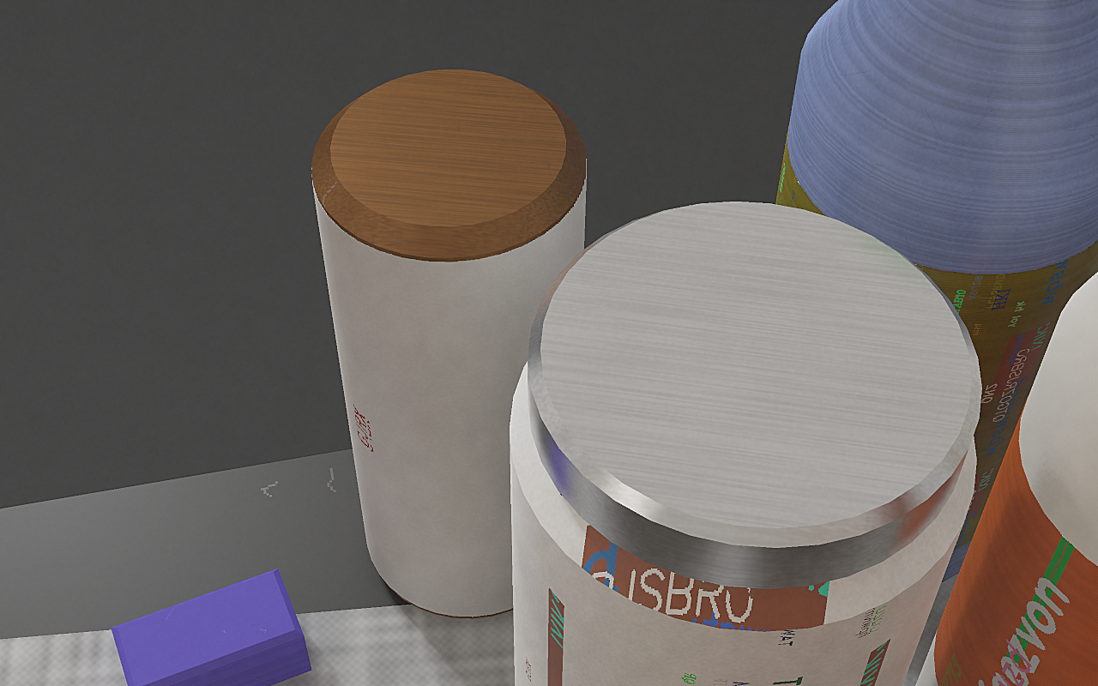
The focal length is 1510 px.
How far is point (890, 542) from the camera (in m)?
0.223
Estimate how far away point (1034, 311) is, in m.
0.303
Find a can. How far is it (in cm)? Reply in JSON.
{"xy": [443, 311], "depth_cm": 28.5}
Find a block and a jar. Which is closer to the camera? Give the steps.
Block: pixel (217, 639), depth: about 34.8 cm
Jar: pixel (737, 455), depth: about 22.4 cm
Depths: 22.4 < 34.8
Closer: jar
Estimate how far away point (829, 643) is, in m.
0.233
